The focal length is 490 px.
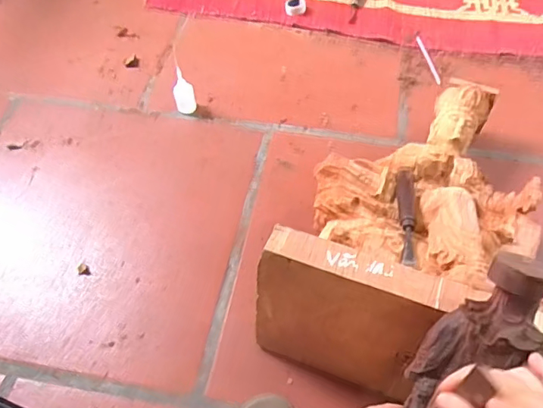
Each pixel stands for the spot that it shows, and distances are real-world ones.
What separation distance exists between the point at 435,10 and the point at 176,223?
80.0 cm

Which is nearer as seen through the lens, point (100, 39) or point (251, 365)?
point (251, 365)

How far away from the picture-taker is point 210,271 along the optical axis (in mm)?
761

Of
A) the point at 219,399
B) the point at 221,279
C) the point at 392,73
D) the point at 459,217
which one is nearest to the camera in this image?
the point at 459,217

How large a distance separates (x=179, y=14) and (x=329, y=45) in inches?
14.61

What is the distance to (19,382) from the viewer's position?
66.7cm

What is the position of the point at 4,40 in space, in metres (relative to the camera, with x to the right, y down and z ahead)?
(-0.587, -0.359, 1.081)

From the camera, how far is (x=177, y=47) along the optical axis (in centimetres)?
109.3

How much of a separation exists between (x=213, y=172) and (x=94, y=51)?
0.439m

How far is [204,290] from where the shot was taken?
0.742m

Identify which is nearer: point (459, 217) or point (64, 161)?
point (459, 217)

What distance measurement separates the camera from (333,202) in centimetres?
65.2

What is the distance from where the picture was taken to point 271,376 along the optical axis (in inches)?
26.18

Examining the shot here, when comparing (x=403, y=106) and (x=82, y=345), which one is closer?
(x=82, y=345)

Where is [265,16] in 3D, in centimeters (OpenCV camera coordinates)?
(-1.4, -43.7, 114.3)

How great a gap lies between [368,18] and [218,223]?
2.078ft

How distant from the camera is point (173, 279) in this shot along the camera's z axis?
0.754 meters

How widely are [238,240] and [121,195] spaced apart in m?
0.225

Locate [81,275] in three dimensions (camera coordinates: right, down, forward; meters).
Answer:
(-0.293, 0.110, 0.758)

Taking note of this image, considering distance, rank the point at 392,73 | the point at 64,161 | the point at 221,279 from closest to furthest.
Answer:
the point at 221,279, the point at 64,161, the point at 392,73

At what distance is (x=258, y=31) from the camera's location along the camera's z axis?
1113mm

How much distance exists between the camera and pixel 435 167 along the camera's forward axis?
2.285 feet

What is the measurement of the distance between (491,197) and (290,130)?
1.234 feet
